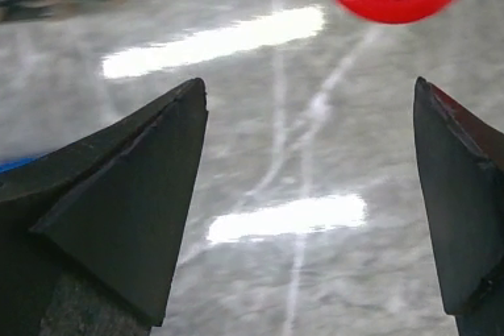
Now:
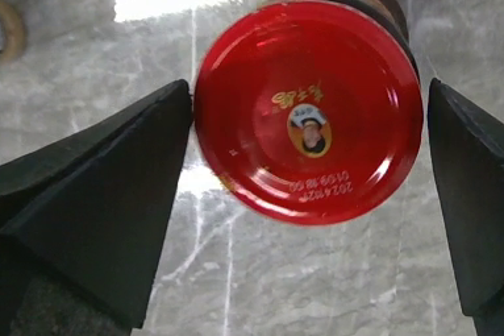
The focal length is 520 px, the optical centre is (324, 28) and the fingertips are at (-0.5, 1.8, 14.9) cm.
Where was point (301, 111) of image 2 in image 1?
out of view
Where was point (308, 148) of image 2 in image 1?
out of view
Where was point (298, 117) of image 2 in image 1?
out of view
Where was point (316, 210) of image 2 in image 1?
[404, 5]
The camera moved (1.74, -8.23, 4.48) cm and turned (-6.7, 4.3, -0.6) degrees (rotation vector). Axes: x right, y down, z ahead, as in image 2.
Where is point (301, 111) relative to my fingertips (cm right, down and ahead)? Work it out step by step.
In image 1: out of view, so can't triangulate
Depth by eye ≈ 14.3 cm
Right of the camera = (x - centre x) · depth / focal length = (301 - 324) · 14.3 / 520 = -0.6 cm
Down from the camera = (y - centre y) · depth / focal length = (111 - 28) · 14.3 / 520 = 2.3 cm
Offset = (right, down, depth) - fingertips = (-0.6, 2.3, 14.3) - (-0.5, 1.8, 14.9) = (-0.1, 0.5, -0.6) cm
Would the fingertips close on that exact spot? yes
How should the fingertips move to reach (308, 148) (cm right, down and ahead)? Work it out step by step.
In image 1: out of view, so can't triangulate
Depth by eye ≈ 14.5 cm
Right of the camera = (x - centre x) · depth / focal length = (308 - 324) · 14.5 / 520 = -0.4 cm
Down from the camera = (y - centre y) · depth / focal length = (148 - 28) · 14.5 / 520 = 3.3 cm
Offset = (right, down, depth) - fingertips = (-0.4, 3.3, 14.5) - (-0.5, 1.8, 14.9) = (0.1, 1.5, -0.4) cm
Would the fingertips close on that exact spot? yes
